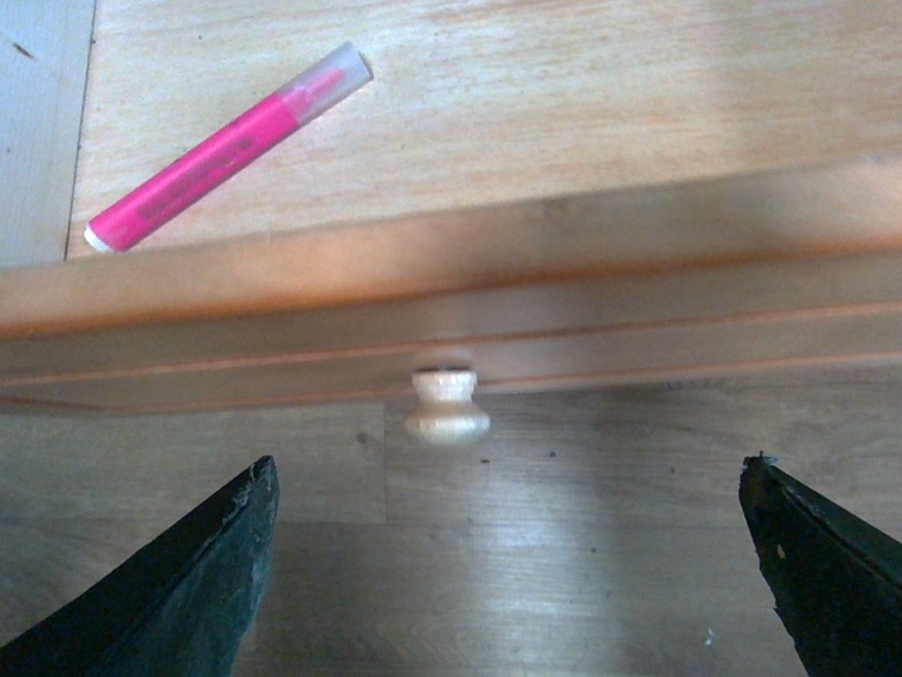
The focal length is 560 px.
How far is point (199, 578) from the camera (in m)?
0.078
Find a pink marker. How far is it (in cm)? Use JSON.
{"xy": [212, 148], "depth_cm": 21.9}
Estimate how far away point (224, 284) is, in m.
0.092
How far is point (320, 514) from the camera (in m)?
0.502
